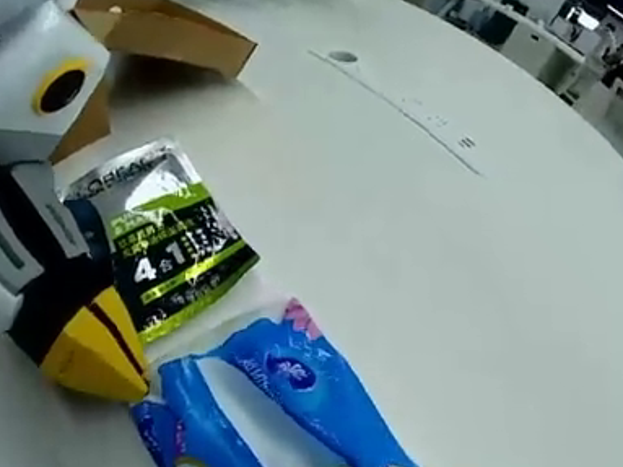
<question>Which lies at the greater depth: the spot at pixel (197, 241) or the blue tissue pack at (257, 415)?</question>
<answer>the spot at pixel (197, 241)</answer>
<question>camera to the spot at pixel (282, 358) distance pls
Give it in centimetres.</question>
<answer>12.4 centimetres</answer>
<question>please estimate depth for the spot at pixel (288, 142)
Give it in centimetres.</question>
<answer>29.0 centimetres</answer>
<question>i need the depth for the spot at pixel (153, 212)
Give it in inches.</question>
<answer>8.6 inches</answer>
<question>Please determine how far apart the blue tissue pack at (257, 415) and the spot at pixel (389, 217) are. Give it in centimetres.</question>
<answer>18.0 centimetres</answer>
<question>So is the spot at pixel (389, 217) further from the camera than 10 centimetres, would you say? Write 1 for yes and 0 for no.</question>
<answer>1</answer>
